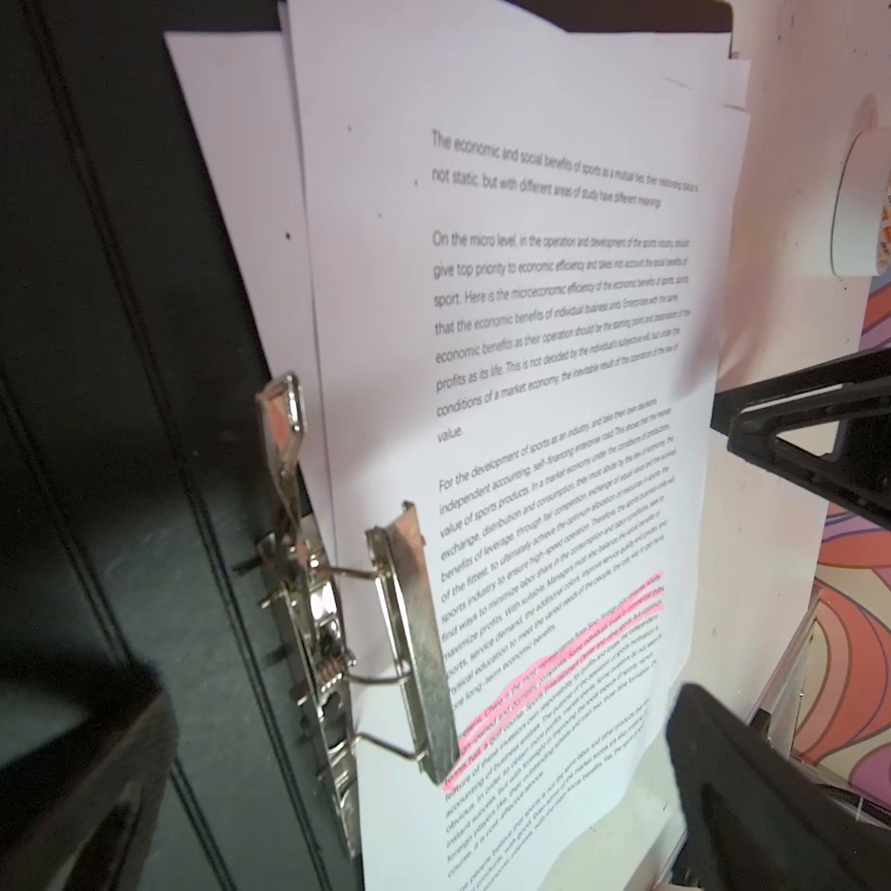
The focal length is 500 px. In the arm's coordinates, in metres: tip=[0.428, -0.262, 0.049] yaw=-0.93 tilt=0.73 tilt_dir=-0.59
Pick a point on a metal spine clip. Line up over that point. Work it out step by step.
Metal spine clip: pixel (298, 570)
Where the gripper would land: (331, 653)
Offset right in the image ≈ -0.007 m
Offset up in the image ≈ 0.023 m
Image right, in the arm's axes = (cos(yaw), sin(yaw)) = (cos(-0.93), sin(-0.93)) = (0.598, -0.802)
Image up, in the arm's axes = (-sin(yaw), cos(yaw)) = (0.802, 0.598)
Move = offset right × image right + offset up × image up = -0.007 × (0.598, -0.802) + 0.023 × (0.802, 0.598) = (0.014, 0.019) m
Goal = tip + move = (0.428, -0.262) + (0.014, 0.019) = (0.442, -0.243) m
Length of the move = √(0.014² + 0.019²) = 0.024 m
Already lined up (within 0.02 m)? 0.024 ≥ 0.02, so no
